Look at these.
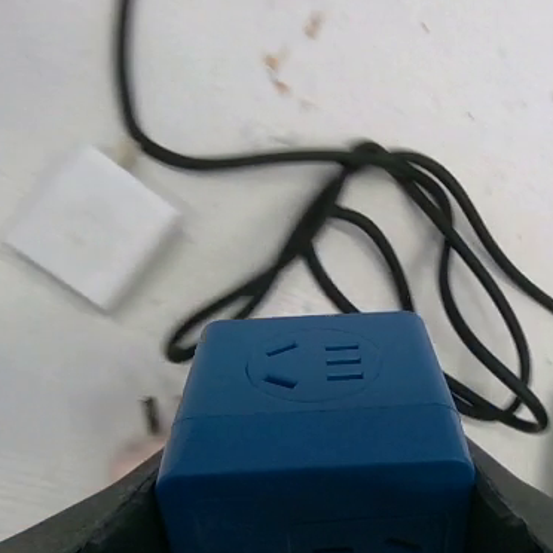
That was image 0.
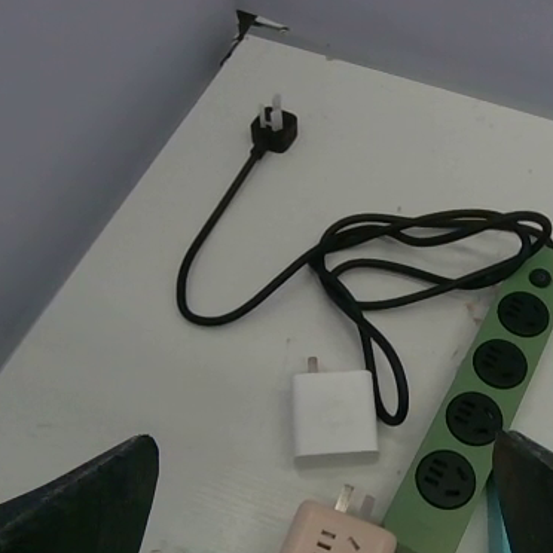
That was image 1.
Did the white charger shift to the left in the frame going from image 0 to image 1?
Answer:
no
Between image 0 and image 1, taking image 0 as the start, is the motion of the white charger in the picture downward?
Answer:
yes
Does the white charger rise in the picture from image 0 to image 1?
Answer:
no
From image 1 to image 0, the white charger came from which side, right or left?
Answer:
right
